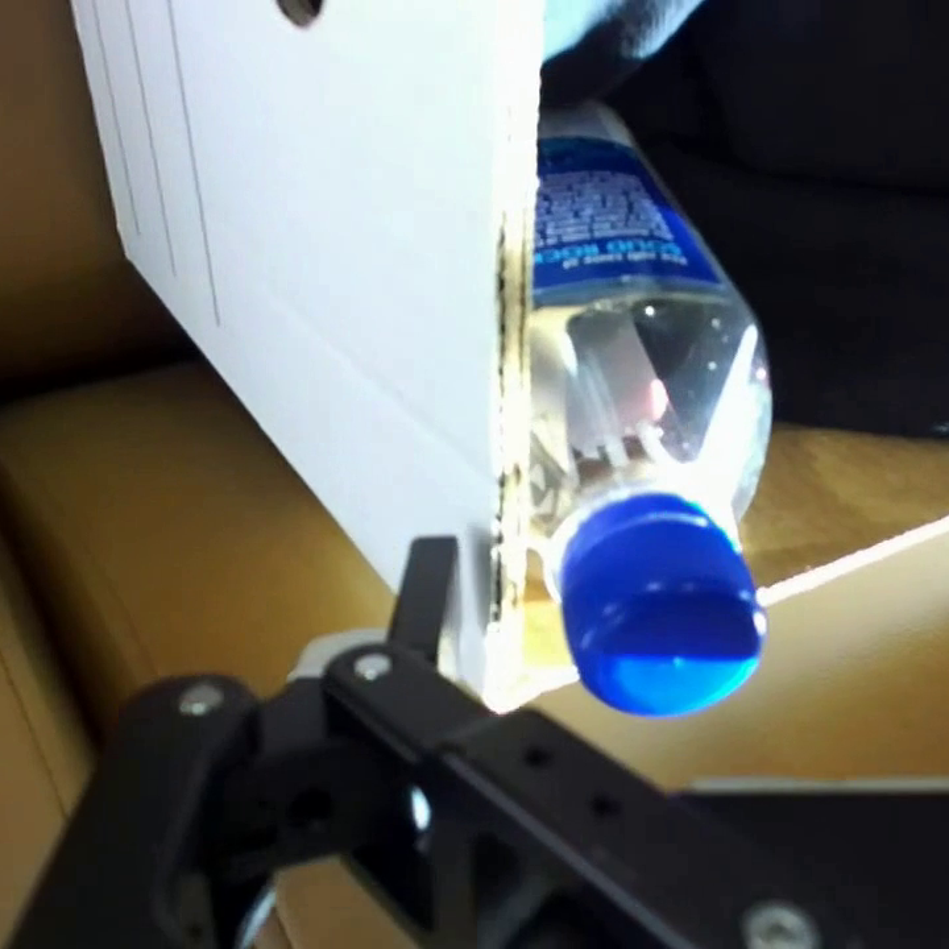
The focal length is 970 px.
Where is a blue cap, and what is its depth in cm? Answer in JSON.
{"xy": [666, 624], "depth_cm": 14.3}
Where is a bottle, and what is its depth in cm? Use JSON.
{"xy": [649, 360], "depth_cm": 17.7}
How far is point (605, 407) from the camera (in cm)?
17.2
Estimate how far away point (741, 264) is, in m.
0.272
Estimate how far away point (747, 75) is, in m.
0.256
